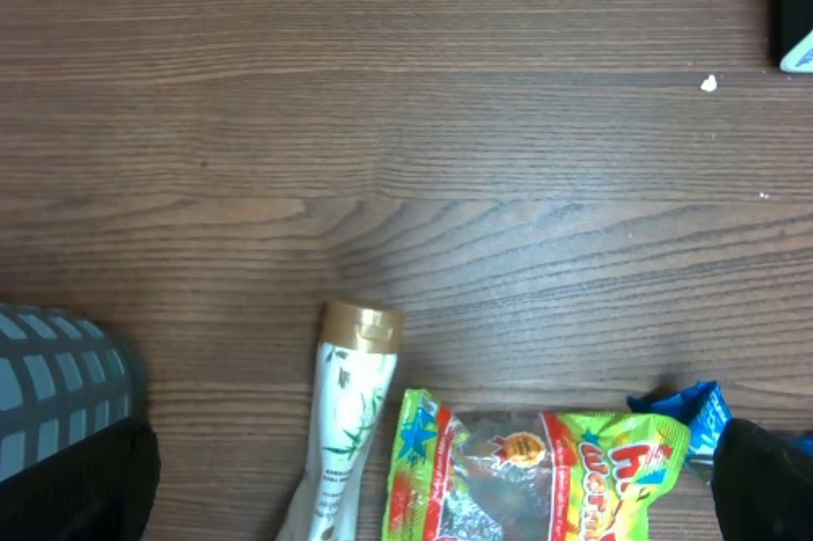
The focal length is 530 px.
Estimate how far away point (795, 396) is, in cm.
35.1
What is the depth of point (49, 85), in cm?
36.0
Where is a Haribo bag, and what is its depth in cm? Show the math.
Location: (522, 481)
Opposite edges: (391, 469), (657, 497)
Apparent span = sqrt((657 - 391)^2 + (497 - 469)^2) = 267 px
True span ≈ 16.0 cm
Depth = focal length * true span / apparent span = 530 * 16.0 / 267 = 31.8 cm
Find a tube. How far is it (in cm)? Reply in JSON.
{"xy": [355, 362], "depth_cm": 29.9}
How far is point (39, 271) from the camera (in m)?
0.352
